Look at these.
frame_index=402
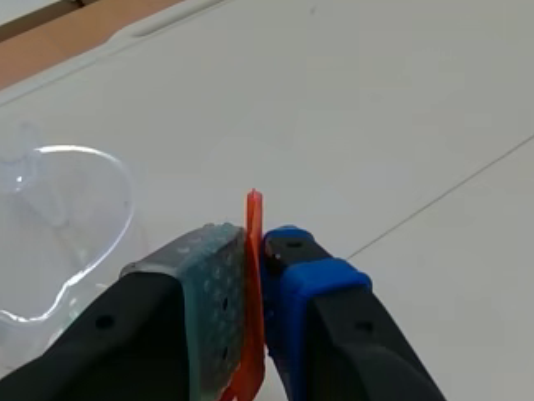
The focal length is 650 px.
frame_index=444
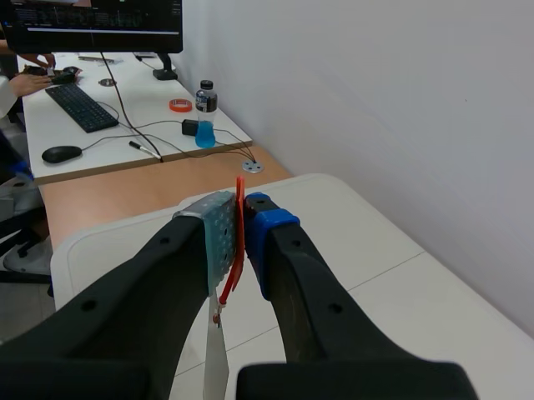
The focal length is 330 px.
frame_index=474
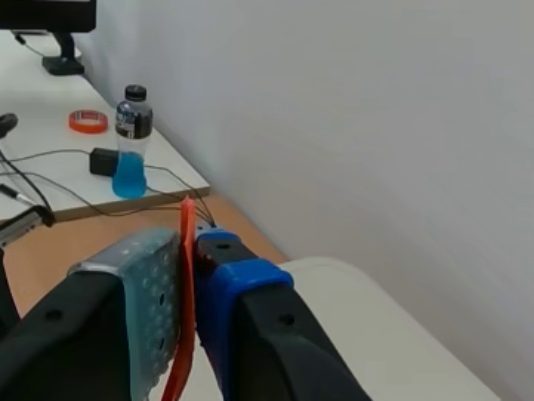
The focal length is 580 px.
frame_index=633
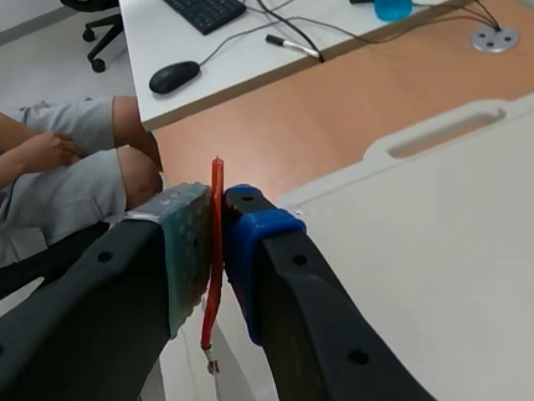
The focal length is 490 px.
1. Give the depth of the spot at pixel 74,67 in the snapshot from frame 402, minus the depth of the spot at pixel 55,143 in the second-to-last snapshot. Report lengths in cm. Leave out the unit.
-78.8
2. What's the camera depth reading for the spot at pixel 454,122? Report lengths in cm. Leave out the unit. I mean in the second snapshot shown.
61.1
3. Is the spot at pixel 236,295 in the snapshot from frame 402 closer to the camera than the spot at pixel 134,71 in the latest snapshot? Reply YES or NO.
YES
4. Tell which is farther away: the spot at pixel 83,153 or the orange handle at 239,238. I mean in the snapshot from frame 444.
spot at pixel 83,153
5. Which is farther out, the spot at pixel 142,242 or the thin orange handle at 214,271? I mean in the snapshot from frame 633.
thin orange handle at 214,271
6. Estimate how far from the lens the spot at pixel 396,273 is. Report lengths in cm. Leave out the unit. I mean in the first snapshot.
33.3
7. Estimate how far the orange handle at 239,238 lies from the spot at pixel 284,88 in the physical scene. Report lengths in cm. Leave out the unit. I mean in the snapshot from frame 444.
94.8
